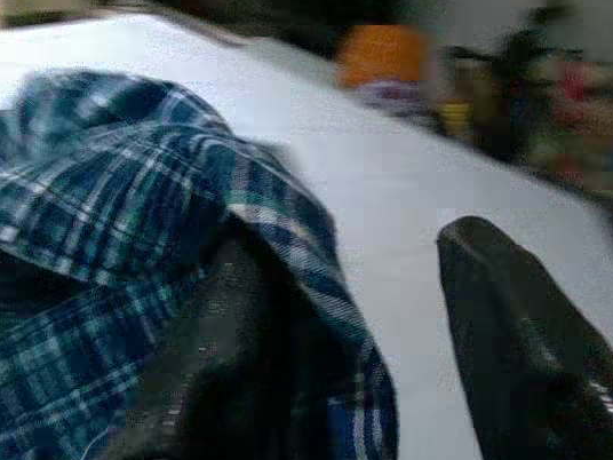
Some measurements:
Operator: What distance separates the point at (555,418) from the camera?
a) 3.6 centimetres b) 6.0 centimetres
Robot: b) 6.0 centimetres
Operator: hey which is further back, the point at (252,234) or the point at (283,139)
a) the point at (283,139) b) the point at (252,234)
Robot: a) the point at (283,139)
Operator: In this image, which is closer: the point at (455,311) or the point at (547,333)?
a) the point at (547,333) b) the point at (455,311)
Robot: a) the point at (547,333)
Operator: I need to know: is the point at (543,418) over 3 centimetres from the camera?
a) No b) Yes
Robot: b) Yes
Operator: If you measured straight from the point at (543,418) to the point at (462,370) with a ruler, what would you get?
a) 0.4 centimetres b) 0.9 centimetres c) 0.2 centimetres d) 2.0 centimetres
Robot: d) 2.0 centimetres
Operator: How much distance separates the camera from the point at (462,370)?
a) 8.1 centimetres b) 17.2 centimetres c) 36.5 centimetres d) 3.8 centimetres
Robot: a) 8.1 centimetres
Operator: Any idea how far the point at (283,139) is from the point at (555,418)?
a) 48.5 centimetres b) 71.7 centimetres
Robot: a) 48.5 centimetres
